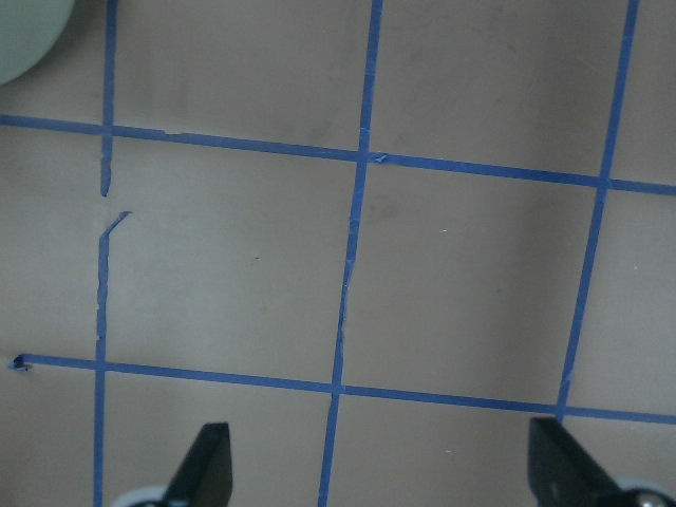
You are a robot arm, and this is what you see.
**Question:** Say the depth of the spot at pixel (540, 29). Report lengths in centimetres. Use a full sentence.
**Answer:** In camera coordinates, the spot at pixel (540, 29) has a depth of 45.6 centimetres.

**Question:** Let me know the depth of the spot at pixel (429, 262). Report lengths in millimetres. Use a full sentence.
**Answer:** The z-distance from the camera to the spot at pixel (429, 262) is 492 millimetres.

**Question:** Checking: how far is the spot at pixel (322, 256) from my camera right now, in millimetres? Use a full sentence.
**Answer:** The distance from the camera to the spot at pixel (322, 256) is 491 millimetres.

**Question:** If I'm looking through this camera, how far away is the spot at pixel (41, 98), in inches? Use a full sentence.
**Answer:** The distance from the camera to the spot at pixel (41, 98) is 18.2 inches.

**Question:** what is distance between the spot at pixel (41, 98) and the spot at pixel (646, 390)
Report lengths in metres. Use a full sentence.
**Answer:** From the spot at pixel (41, 98) to the spot at pixel (646, 390) it is 0.676 metres.

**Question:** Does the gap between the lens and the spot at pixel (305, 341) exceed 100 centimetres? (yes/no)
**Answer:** no

